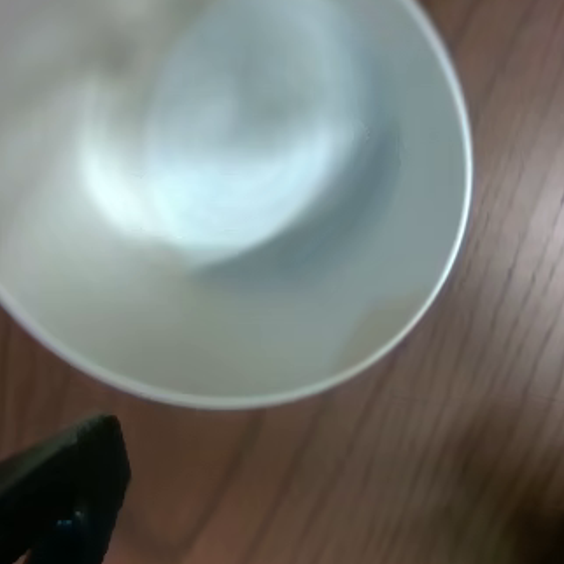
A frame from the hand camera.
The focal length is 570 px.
left or right from the fingertips to the white bowl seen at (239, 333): left
fingers to the white bowl forward along the tool axis (mm): 73
